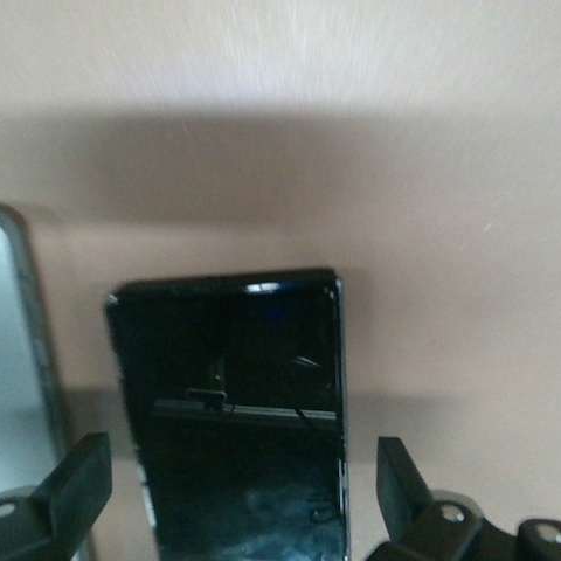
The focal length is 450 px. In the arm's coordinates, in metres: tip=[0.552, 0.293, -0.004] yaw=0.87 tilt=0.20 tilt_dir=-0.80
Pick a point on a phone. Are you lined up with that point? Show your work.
Phone: at (236, 408)
Spot straight below the gripper: (249, 446)
Gap right in the image ~ -0.002 m
Gap up in the image ~ 0.027 m
Image right, in the arm's axes = (cos(yaw), sin(yaw)) = (cos(0.87), sin(0.87)) = (0.645, 0.764)
Image up, in the arm's axes = (-sin(yaw), cos(yaw)) = (-0.764, 0.645)
Move = gap right * image right + gap up * image up = -0.002 * (0.645, 0.764) + 0.027 * (-0.764, 0.645) = (-0.022, 0.016) m
New position = tip + move = (0.552, 0.293) + (-0.022, 0.016) = (0.530, 0.309) m
Distance to move = sqrt((-0.022)**2 + 0.016**2) = 0.027 m
Lined up (within 0.02 m)? 0.027 >= 0.02, so no
